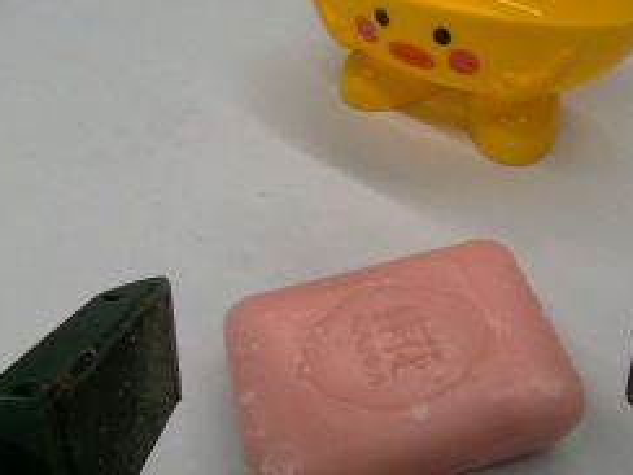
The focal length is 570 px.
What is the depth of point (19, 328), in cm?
17.3
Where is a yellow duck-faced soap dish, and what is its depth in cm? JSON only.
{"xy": [501, 37], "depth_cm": 15.8}
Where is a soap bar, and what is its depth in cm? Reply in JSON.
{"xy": [406, 380], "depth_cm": 12.4}
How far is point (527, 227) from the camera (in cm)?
18.4
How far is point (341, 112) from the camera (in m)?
0.224
